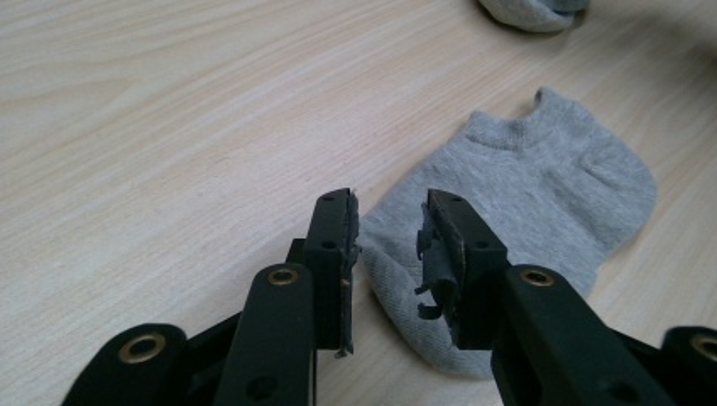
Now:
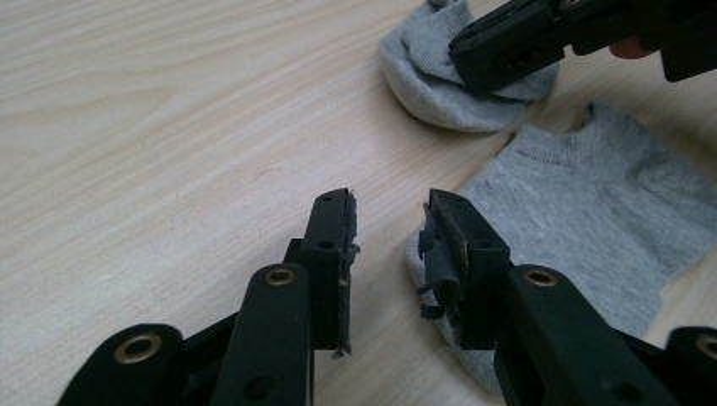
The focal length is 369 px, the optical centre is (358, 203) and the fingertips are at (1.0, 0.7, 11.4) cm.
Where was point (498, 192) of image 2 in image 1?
[444, 175]
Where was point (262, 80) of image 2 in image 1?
[221, 70]
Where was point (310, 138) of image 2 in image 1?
[266, 127]
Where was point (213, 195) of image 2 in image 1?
[169, 183]
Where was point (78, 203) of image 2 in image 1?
[30, 193]
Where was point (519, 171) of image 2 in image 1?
[467, 156]
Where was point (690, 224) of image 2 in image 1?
[625, 203]
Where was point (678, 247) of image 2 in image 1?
[613, 225]
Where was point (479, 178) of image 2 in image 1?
[426, 163]
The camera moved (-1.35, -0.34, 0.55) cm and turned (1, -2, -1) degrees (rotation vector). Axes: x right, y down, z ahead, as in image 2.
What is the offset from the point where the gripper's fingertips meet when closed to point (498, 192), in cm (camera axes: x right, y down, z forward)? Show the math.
Match in image 1: (444, 175)
Lens distortion: small
Corrected for the turn = (444, 175) rotated by (-1, 2, 1) degrees = (458, 183)
Disparity in x = 458 - 498 = -40 px
Pixels from centre = 458 - 358 = 100 px
Depth = (focal length * move right - pixels from centre * move ahead) / disparity = (369 * (-1.35) - 100 * 0.55) / (-40) = (-498.15 - 55) / (-40) = -553.15 / (-40) = 13.8 cm
Right of the camera = (x - centre x) * depth / focal length = (498 - 358) * 13.8 / 369 = 5.2 cm
Down from the camera = (y - centre y) * depth / focal length = (192 - 203) * 13.8 / 369 = -0.4 cm
From the fingertips = (right, down, depth) - fingertips = (5.2, -0.4, 13.8) - (1.0, 0.7, 11.4) = (4.2, -1.1, 2.4) cm
Between the fingers? no
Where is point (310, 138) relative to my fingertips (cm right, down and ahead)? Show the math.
Match in image 1: (266, 127)
Lens distortion: small
Corrected for the turn = (266, 127) rotated by (-1, 2, 1) degrees = (281, 133)
Disparity in x = 281 - 310 = -29 px
Pixels from centre = 281 - 358 = -77 px
Depth = (focal length * move right - pixels from centre * move ahead) / disparity = (369 * (-1.35) - (-77) * 0.55) / (-29) = (-498.15 - (-42.35)) / (-29) = -455.8 / (-29) = 15.7 cm
Right of the camera = (x - centre x) * depth / focal length = (310 - 358) * 15.7 / 369 = -2.0 cm
Down from the camera = (y - centre y) * depth / focal length = (138 - 203) * 15.7 / 369 = -2.8 cm
From the fingertips = (right, down, depth) - fingertips = (-2.0, -2.8, 15.7) - (1.0, 0.7, 11.4) = (-3.0, -3.5, 4.3) cm
Between the fingers? no
